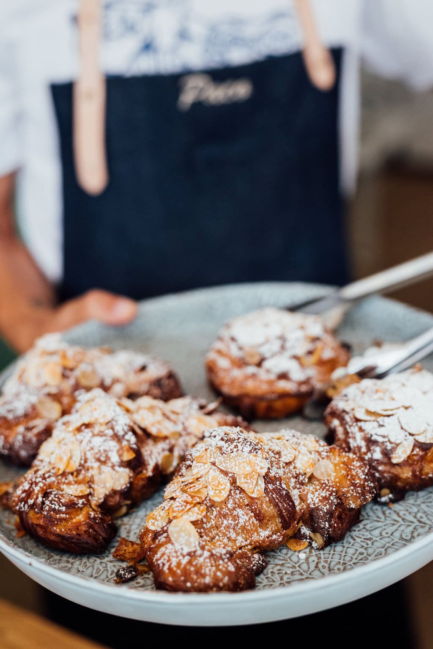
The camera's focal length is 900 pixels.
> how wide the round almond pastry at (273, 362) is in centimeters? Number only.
9.9
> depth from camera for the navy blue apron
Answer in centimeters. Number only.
84.4
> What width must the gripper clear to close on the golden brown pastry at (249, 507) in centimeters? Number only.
8.2
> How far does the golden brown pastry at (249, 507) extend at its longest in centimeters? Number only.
14.5
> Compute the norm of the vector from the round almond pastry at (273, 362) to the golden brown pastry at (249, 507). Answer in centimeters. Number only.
16.8
